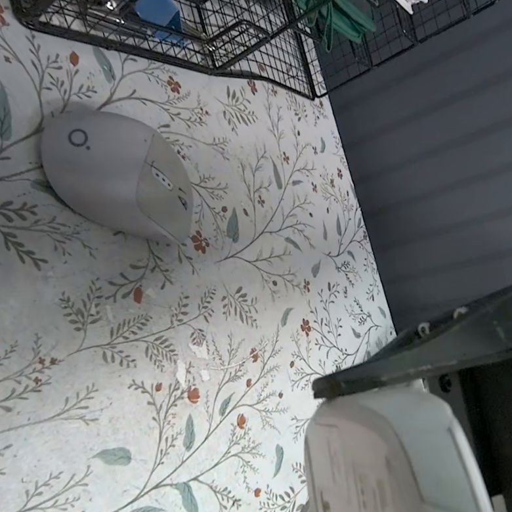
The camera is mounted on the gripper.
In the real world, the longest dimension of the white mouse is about 95 mm.
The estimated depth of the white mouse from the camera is 265 mm.
